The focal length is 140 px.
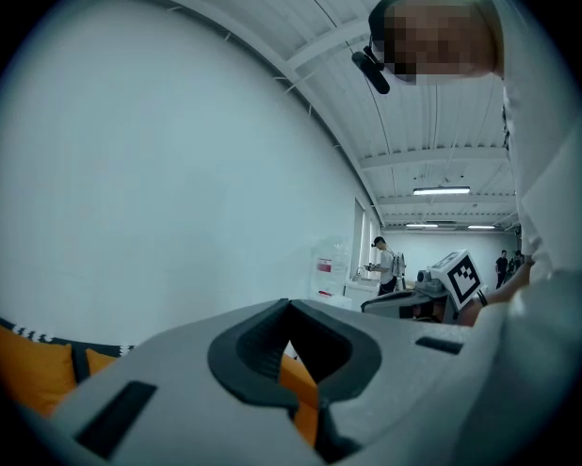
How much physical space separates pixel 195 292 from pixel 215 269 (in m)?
0.147

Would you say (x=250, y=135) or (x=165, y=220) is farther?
(x=250, y=135)

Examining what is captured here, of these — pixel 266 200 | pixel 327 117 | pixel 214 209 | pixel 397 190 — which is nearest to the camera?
pixel 214 209

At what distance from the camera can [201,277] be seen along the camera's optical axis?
598 mm

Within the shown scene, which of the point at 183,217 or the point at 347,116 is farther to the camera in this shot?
the point at 347,116

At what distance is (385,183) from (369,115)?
186.4 cm

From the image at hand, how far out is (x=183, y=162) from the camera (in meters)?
0.509

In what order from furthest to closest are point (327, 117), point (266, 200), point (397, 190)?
point (397, 190) → point (327, 117) → point (266, 200)

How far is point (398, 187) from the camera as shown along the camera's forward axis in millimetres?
2788

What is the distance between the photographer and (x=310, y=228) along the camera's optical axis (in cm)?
131.7

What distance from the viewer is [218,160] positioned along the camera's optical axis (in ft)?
2.122

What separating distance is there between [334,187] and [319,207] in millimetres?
505

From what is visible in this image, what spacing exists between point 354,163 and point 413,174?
4.701ft

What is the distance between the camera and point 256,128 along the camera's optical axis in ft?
2.656

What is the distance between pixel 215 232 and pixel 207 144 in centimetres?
45.3

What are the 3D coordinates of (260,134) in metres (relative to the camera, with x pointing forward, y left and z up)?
(0.839, 0.207, 0.675)

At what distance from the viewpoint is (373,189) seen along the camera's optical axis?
10.331 feet

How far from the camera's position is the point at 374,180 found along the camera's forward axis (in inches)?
107.76

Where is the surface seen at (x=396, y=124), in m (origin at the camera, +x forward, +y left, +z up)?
(1.323, -1.368, 1.410)

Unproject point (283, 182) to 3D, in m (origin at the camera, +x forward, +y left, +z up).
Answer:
(1.041, 0.053, 0.388)

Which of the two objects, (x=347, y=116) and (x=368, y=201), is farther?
(x=368, y=201)

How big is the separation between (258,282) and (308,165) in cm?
112.0

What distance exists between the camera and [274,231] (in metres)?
0.983
